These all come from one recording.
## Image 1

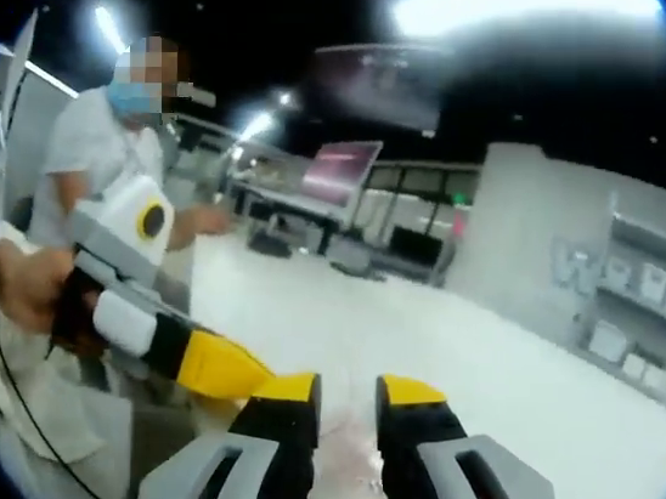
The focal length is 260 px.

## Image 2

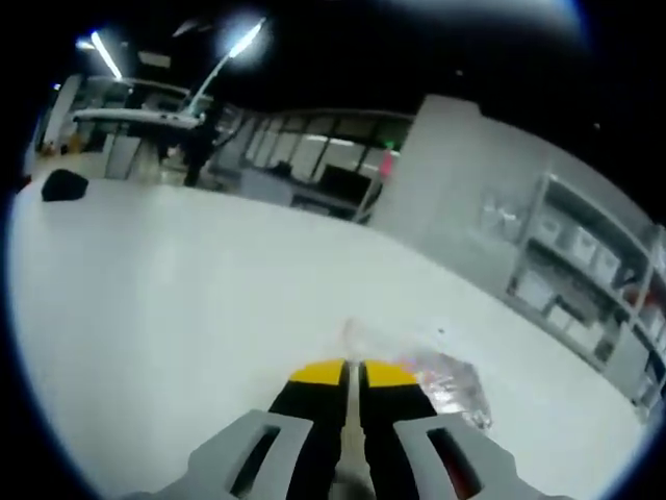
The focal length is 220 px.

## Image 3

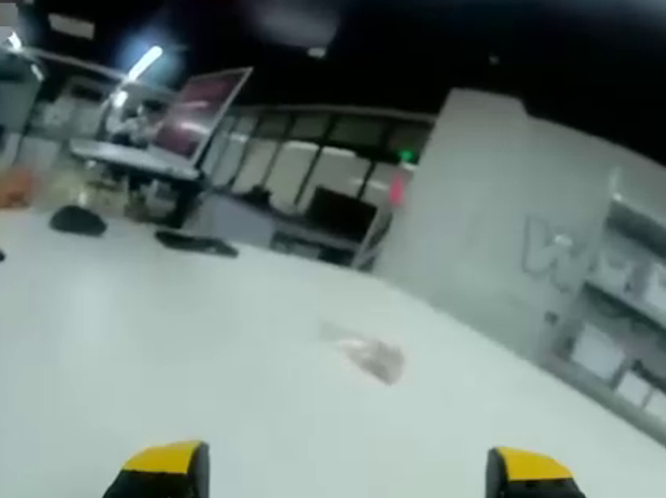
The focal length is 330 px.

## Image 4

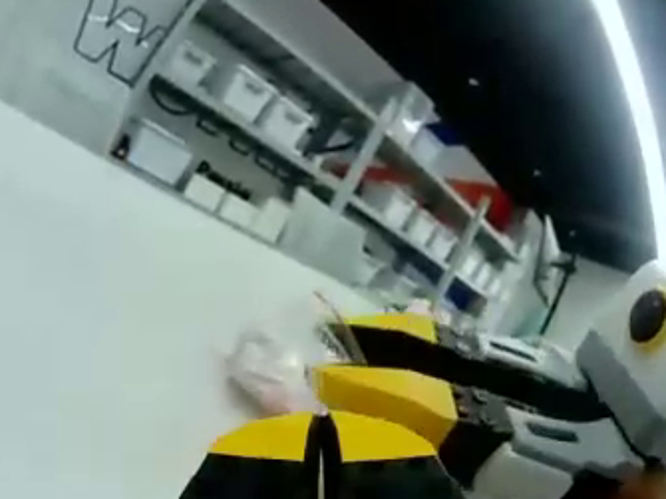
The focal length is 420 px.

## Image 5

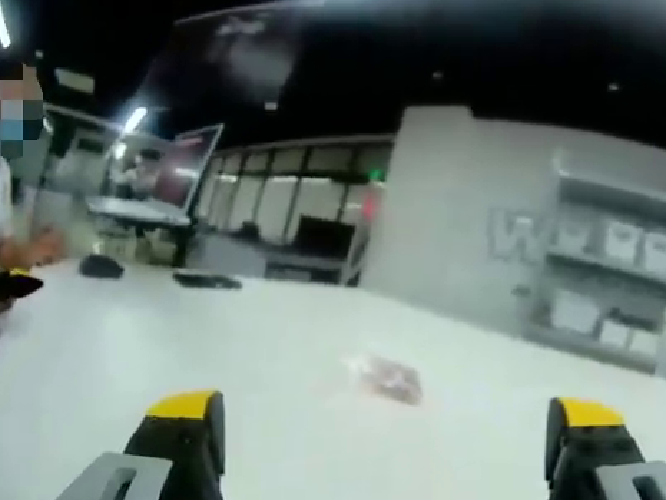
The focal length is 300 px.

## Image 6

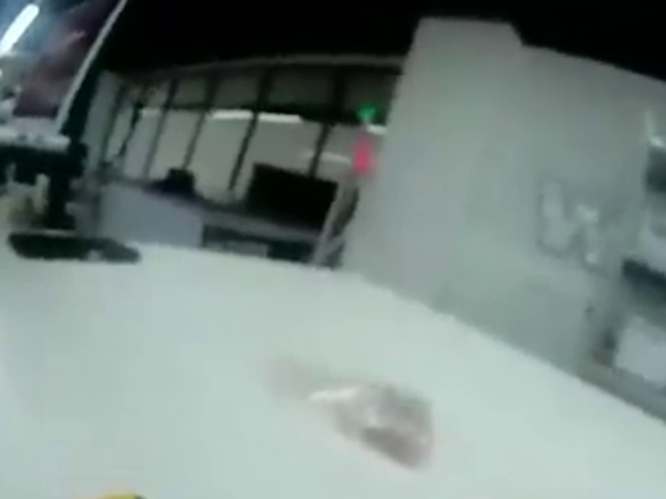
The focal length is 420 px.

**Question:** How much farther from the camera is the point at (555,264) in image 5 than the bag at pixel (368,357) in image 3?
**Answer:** 191 centimeters

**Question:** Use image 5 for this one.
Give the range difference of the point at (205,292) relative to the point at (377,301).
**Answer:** -47 centimeters

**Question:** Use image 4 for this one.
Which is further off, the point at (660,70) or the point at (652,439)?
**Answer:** the point at (660,70)

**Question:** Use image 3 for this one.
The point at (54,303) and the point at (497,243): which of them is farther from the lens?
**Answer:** the point at (497,243)

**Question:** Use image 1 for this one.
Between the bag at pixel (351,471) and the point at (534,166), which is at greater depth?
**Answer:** the point at (534,166)

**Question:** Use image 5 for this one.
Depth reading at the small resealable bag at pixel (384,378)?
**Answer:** 35 centimeters

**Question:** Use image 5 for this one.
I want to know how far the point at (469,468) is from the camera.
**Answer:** 20 centimeters

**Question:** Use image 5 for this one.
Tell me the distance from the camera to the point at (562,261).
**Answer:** 225 centimeters

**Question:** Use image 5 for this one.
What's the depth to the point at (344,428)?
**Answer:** 25 centimeters

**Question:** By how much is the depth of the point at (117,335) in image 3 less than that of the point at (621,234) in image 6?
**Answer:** 215 centimeters

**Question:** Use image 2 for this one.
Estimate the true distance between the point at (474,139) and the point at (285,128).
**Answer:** 420 centimeters

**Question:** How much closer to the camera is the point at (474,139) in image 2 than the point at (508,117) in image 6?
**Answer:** 61 centimeters

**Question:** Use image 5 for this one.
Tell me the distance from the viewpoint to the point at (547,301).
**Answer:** 226 centimeters

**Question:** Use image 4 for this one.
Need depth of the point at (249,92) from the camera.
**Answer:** 274 centimeters

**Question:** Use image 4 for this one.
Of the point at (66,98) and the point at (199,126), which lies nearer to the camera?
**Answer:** the point at (66,98)

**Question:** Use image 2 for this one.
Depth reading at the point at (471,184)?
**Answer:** 247 centimeters

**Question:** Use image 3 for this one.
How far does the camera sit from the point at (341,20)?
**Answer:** 54 centimeters

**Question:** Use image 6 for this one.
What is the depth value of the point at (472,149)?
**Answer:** 309 centimeters

